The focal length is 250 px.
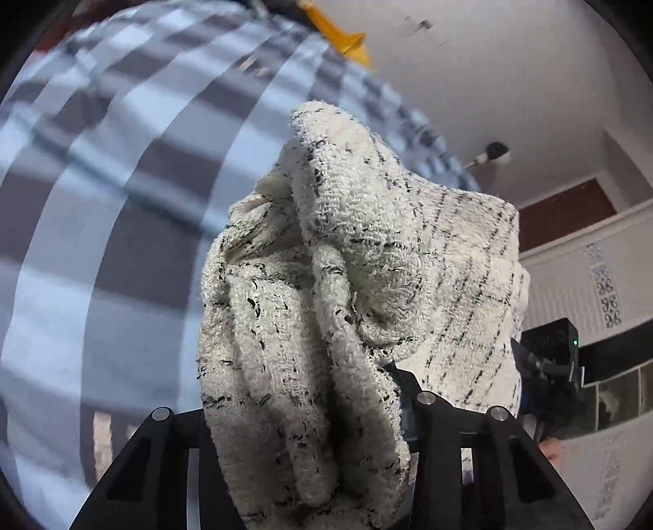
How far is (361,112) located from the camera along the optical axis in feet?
1.654

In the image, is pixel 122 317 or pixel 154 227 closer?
pixel 122 317

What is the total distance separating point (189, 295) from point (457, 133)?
8.077 ft

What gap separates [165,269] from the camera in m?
0.168

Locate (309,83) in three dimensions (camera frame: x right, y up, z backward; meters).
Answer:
(-0.046, 0.413, -0.399)

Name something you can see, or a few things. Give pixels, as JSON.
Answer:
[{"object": "green light", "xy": [575, 342]}, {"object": "checked bedcover", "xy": [102, 183]}, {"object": "cream knitted garment", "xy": [367, 253]}]

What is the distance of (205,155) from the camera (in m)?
0.217

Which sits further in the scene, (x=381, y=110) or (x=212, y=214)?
(x=381, y=110)

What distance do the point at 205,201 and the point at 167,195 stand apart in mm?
38

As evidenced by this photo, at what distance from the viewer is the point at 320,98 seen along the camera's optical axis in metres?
0.408

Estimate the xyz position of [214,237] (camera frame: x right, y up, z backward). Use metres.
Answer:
(-0.103, 0.040, -0.203)

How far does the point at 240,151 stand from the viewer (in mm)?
249

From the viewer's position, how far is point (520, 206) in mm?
2294

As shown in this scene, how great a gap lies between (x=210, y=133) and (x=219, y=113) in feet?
0.146

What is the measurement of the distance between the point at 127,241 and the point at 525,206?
3345 mm

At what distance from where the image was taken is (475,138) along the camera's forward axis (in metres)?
1.770

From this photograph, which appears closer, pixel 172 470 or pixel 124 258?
pixel 172 470

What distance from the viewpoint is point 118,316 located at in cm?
13.4
